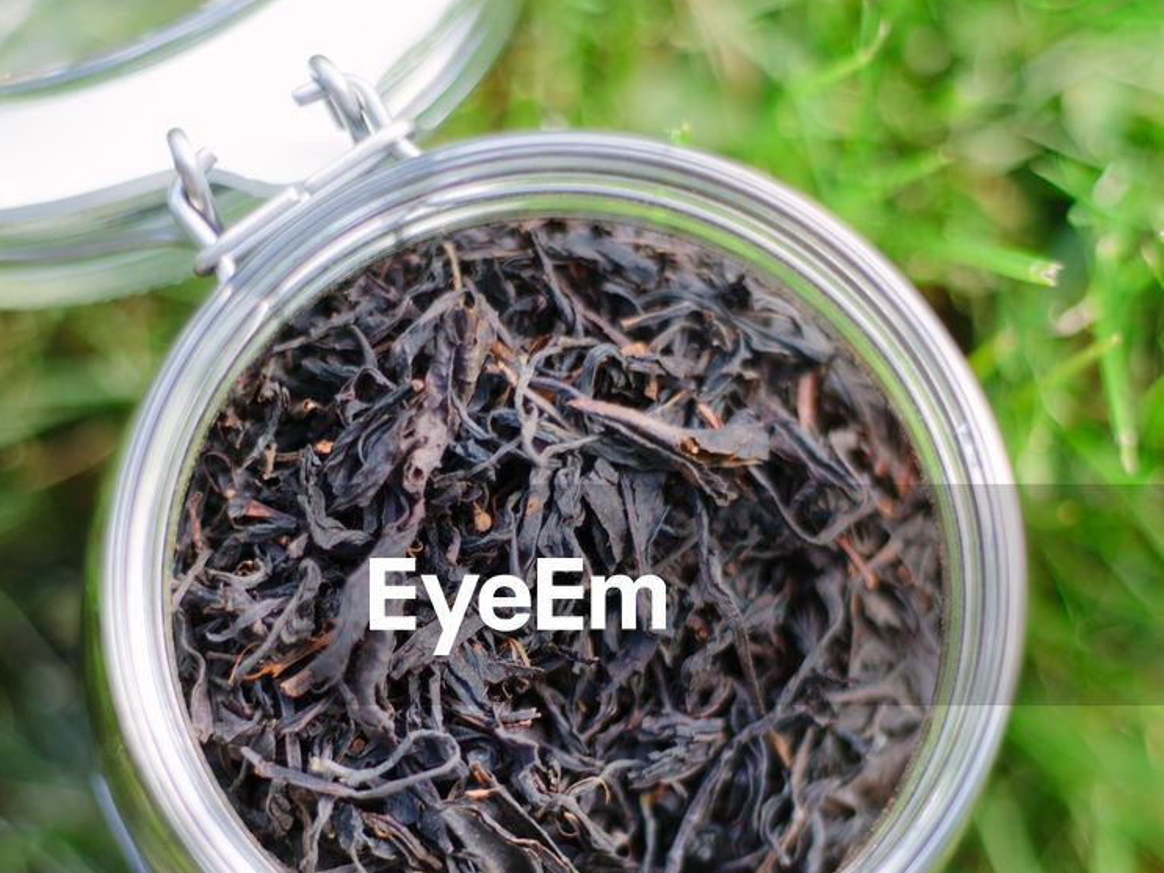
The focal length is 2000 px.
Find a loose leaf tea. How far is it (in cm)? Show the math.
Location: (528, 713)
Endpoints: (204, 449), (907, 756)
Apparent span = sqrt((907 - 204)**2 + (756 - 449)**2) = 767 px
Physical span ~ 8.1 cm
Depth = focal length * physical span / apparent span = 2000 * 8.1 / 767 = 21.1 cm
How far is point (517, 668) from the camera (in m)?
0.204
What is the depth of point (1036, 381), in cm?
26.5
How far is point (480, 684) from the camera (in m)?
0.204
